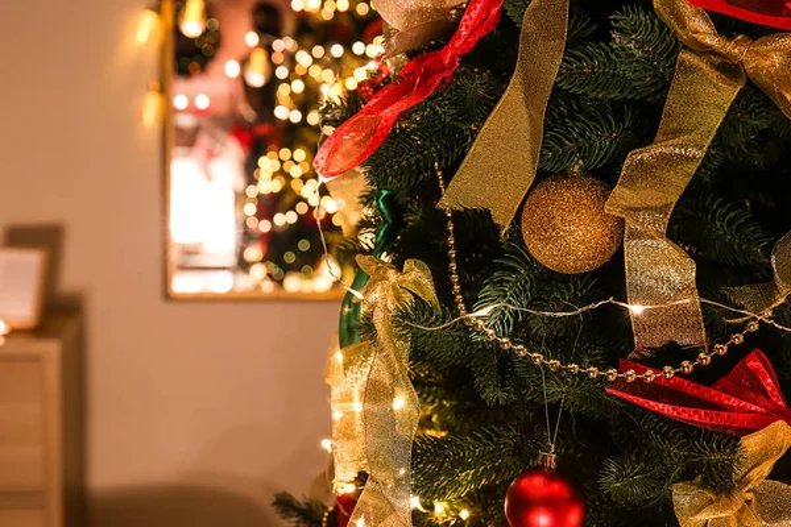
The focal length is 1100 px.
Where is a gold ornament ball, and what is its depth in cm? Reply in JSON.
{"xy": [571, 224], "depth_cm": 80.3}
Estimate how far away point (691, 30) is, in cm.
76.1
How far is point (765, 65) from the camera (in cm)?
75.2
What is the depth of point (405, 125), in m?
0.88
